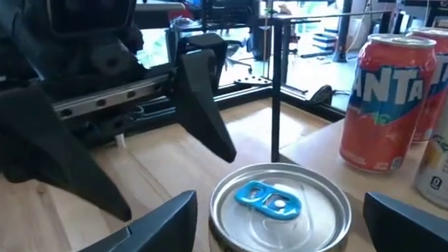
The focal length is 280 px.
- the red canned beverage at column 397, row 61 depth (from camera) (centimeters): 22
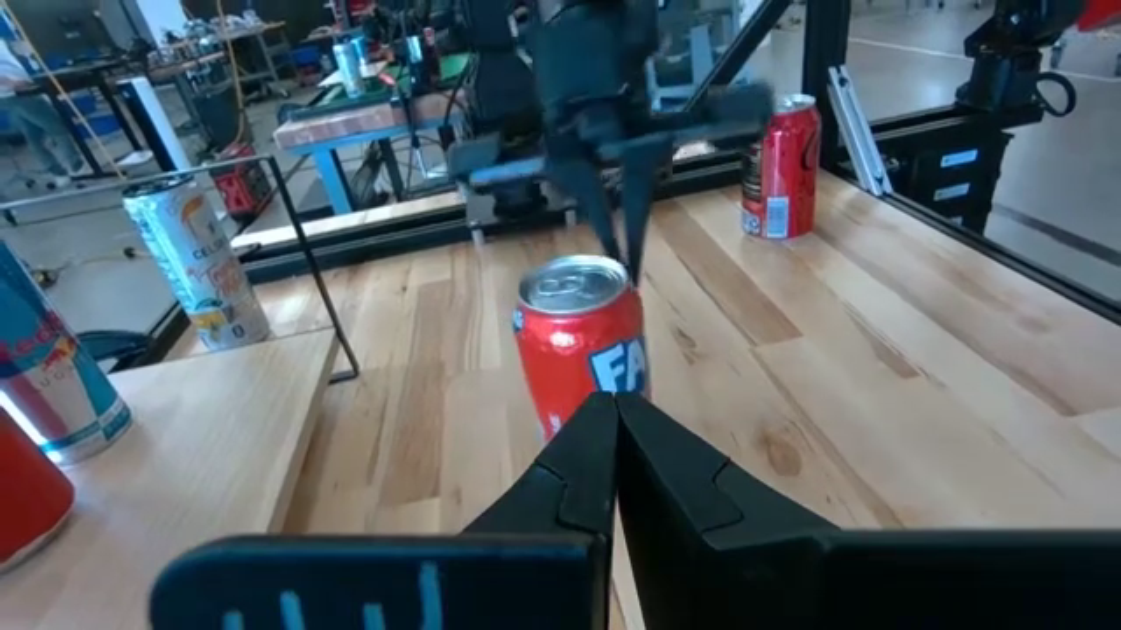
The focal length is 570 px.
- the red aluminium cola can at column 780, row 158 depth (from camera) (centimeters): 49
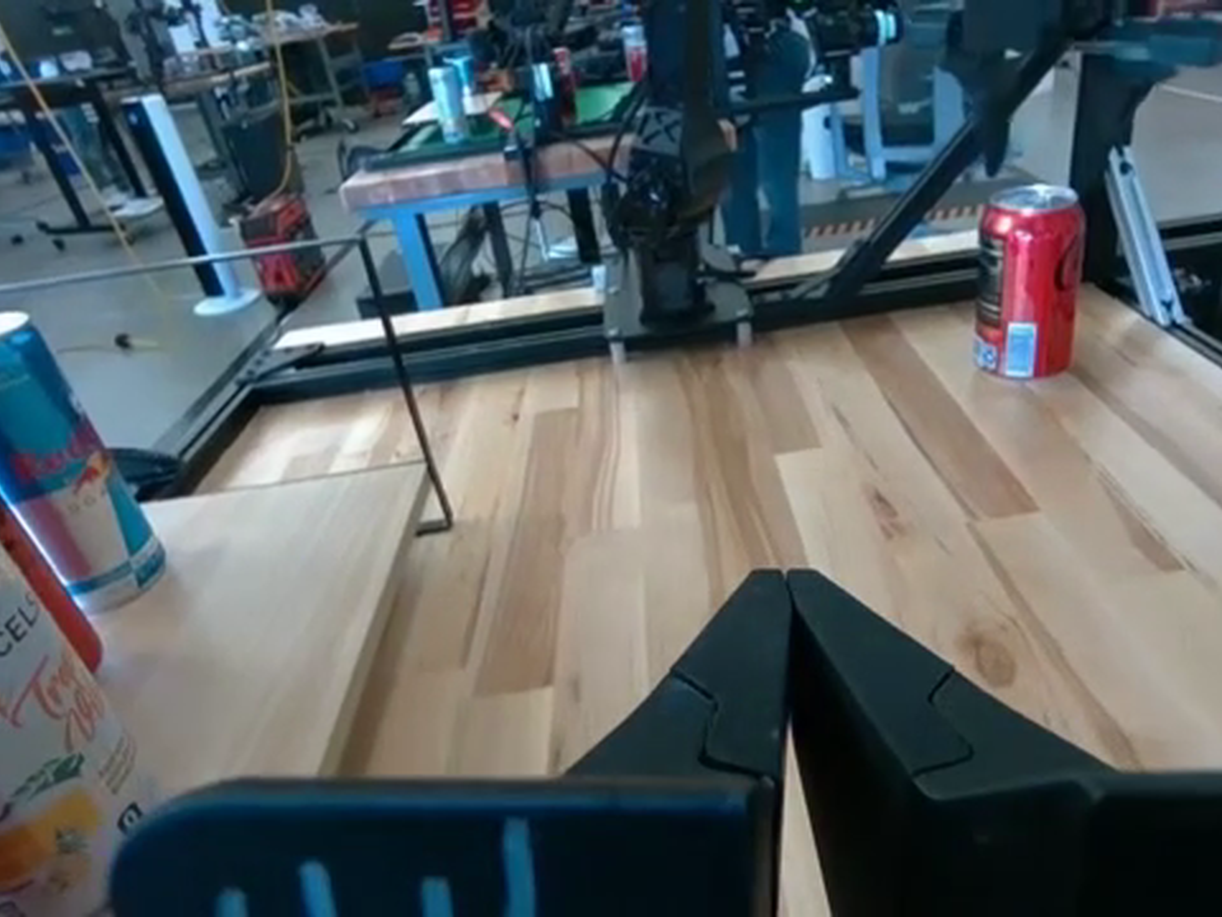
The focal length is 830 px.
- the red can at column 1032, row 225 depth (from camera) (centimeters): 52
